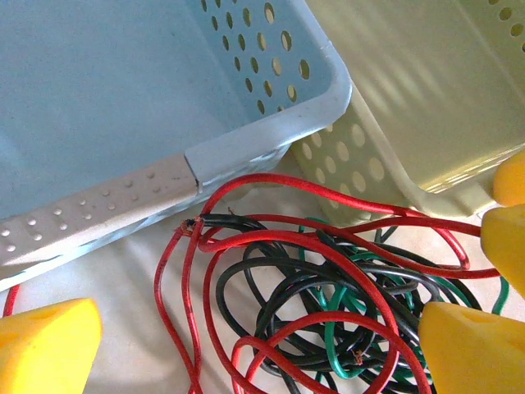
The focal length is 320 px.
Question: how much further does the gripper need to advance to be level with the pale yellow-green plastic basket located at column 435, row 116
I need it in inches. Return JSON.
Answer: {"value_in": 6.1}

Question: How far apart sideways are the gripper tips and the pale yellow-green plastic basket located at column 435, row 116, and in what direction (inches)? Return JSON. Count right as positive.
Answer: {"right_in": 4.8}

